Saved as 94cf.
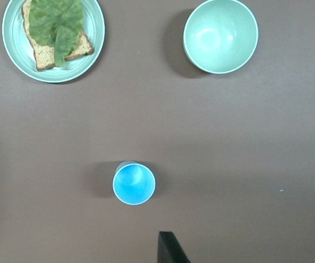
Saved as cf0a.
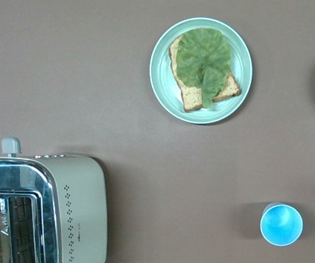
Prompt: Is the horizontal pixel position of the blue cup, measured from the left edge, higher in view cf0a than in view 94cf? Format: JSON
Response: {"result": "yes"}

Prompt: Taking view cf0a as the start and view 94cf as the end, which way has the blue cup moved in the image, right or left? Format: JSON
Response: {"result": "left"}

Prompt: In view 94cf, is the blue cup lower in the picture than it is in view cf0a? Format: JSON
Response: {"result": "no"}

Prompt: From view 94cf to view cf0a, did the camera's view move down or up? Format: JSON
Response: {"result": "up"}

